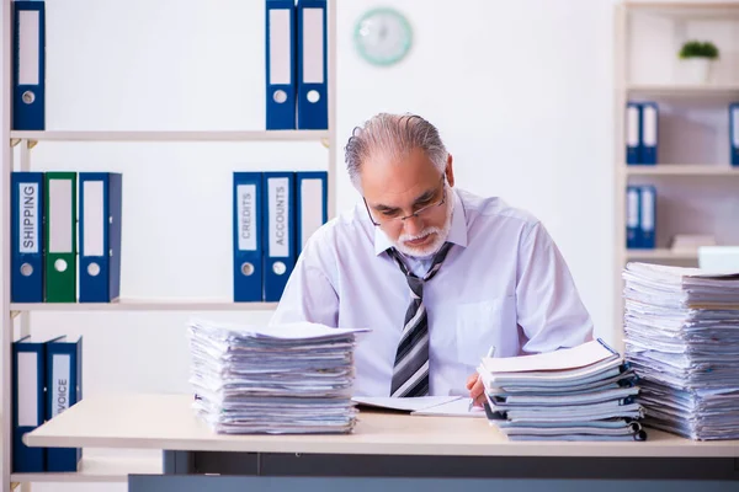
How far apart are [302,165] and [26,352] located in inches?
77.7

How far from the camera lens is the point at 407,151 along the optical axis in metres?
2.10

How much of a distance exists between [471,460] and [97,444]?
61 centimetres

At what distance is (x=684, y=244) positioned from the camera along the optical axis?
469 centimetres

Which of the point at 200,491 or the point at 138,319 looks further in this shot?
the point at 138,319

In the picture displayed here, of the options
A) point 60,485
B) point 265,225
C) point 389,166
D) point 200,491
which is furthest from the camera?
point 60,485

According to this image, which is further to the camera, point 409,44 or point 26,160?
point 409,44

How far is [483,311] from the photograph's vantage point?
2.32m

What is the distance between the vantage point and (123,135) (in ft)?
9.48

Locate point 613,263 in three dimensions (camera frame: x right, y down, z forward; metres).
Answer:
(1.15, 0.08, 4.70)

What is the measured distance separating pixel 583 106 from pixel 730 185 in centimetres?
83

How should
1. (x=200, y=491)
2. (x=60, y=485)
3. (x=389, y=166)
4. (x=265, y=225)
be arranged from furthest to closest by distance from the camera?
(x=60, y=485) → (x=265, y=225) → (x=389, y=166) → (x=200, y=491)

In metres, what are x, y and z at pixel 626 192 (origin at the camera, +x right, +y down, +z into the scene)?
(1.19, -0.25, 4.62)

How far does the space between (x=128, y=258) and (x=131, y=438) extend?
3122mm

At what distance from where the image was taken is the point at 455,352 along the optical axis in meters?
2.32

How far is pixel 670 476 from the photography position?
5.47ft

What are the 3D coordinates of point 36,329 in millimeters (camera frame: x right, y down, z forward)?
(-1498, 374, 4480)

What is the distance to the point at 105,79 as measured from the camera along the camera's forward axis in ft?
14.9

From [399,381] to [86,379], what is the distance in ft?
8.74

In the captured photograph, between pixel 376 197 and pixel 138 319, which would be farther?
pixel 138 319

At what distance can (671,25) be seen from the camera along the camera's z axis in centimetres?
486

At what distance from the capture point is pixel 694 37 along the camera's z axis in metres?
4.86

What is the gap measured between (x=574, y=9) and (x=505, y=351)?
2894mm
